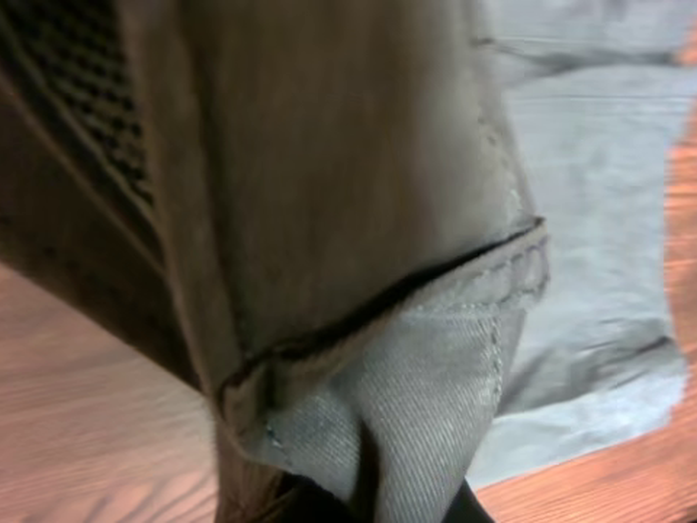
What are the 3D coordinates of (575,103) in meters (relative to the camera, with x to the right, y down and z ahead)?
(0.137, -0.095, 0.273)

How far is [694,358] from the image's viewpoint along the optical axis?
0.362m

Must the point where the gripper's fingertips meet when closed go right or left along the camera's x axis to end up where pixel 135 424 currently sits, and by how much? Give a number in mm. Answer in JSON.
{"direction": "left", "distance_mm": 127}

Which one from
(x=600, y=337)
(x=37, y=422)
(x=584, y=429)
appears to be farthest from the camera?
(x=584, y=429)

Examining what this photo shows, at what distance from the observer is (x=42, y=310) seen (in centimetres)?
24.7

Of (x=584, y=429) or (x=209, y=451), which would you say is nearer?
(x=209, y=451)

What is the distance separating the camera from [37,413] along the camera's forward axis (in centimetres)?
26.3

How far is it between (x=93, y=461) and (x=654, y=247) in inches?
15.16

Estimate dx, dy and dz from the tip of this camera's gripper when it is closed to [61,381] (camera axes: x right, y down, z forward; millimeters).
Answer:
(-158, 29, 165)

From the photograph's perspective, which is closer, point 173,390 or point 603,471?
point 173,390

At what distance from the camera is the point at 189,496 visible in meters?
0.299

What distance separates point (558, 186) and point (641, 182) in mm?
65

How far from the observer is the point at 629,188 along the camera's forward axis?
0.981 feet

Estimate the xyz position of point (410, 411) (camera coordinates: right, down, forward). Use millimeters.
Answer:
(10, 25, 77)

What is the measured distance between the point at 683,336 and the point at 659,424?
8.4cm

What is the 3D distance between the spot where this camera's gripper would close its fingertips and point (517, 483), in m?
0.325

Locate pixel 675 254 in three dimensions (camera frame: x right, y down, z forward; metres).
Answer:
(0.240, -0.005, 0.325)

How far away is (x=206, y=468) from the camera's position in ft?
0.968

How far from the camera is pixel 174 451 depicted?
0.287m

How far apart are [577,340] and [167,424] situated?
0.276 m

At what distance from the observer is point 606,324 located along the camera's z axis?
330mm

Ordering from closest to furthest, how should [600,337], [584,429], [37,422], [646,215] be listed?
[37,422] < [646,215] < [600,337] < [584,429]

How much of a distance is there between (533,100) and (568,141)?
0.118ft

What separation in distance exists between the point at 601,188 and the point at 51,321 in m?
0.328

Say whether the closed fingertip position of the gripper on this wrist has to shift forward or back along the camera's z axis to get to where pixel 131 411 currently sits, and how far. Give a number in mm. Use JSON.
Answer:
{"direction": "forward", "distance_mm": 179}

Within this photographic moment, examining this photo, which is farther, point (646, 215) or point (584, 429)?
point (584, 429)

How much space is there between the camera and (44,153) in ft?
0.677
